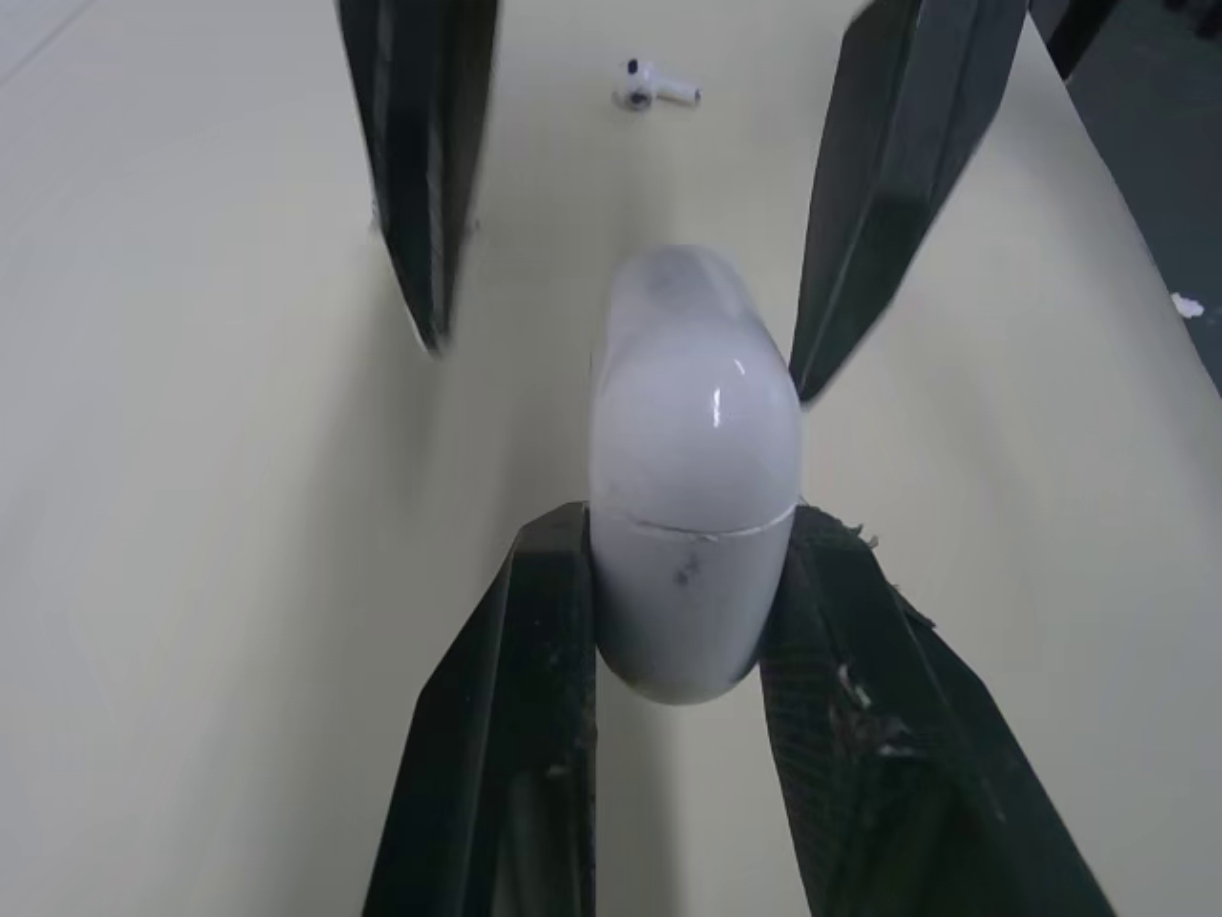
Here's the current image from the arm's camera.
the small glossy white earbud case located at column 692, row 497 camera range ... 6.4 centimeters
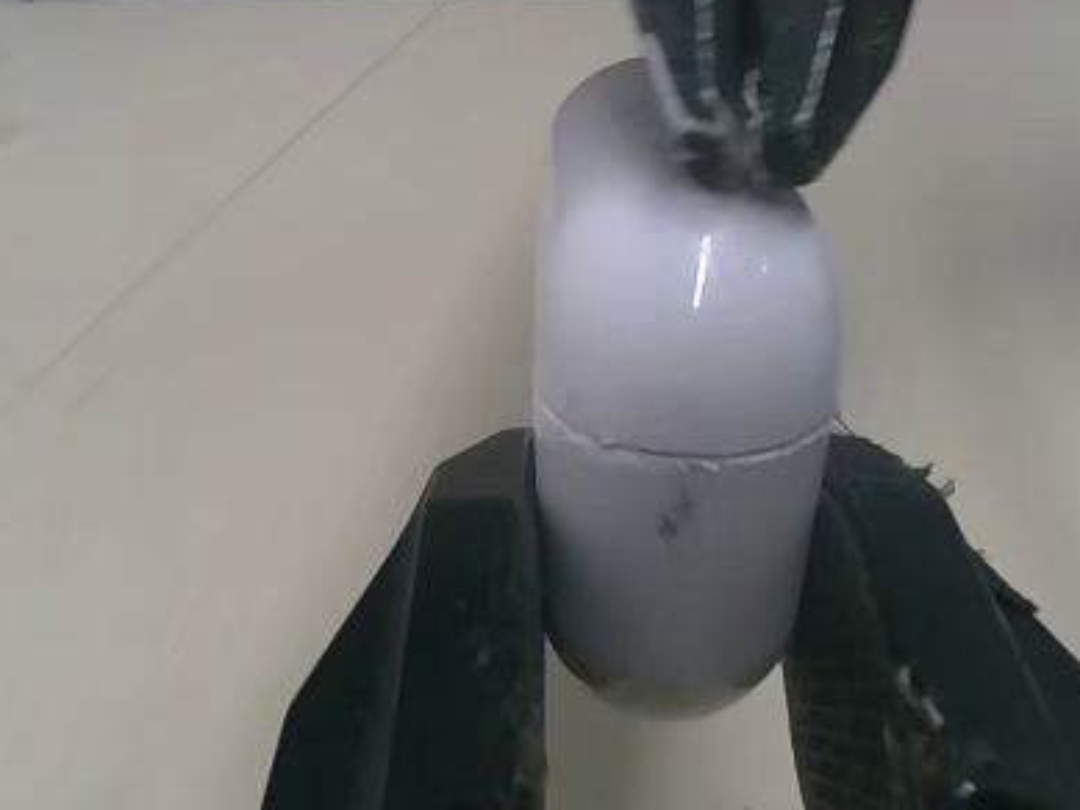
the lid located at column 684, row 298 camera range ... 6.6 centimeters
